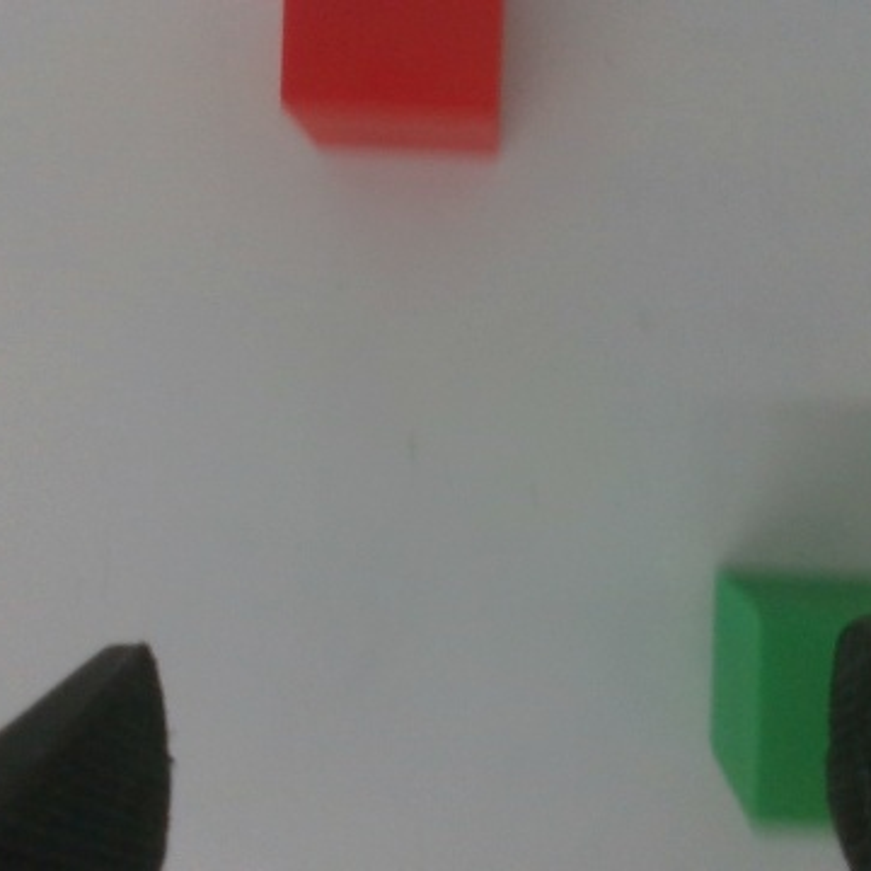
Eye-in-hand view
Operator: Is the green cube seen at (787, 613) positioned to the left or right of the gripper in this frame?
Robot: right
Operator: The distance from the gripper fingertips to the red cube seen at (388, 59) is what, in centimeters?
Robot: 18
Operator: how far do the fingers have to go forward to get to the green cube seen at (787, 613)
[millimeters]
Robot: 128
